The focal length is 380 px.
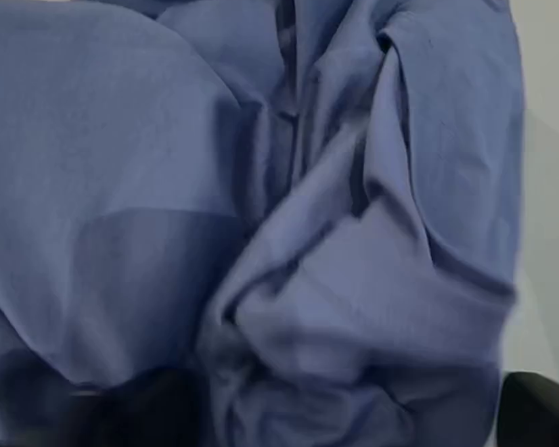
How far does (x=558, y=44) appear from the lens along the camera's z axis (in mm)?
250

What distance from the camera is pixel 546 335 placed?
15.5 centimetres

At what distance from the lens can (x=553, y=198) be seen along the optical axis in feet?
0.607

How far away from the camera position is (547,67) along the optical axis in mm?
230

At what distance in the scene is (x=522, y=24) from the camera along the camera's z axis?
0.242m

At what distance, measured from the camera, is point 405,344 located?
87 millimetres

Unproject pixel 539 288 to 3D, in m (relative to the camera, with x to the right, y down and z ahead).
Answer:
(0.128, 0.035, 0.162)

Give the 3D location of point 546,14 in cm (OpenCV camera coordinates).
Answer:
(24.4, -19.8, 26.4)

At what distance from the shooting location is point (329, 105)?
116 millimetres

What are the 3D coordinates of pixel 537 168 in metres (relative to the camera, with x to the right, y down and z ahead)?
(0.149, -0.031, 0.189)

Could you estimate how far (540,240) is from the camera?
0.565ft

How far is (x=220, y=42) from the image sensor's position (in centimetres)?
13.9
